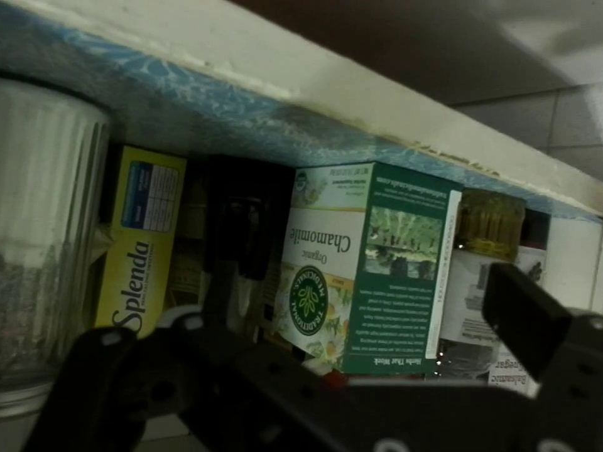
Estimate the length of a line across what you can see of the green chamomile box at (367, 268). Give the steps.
Physical span ≈ 10.1 cm
Edge pixels: (282, 256), (446, 280)
Span in pixels = √((446 − 282)² + (280 − 256)²) = 166 px
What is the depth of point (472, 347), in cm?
28.5
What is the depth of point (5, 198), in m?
0.181
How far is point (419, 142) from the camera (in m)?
0.197
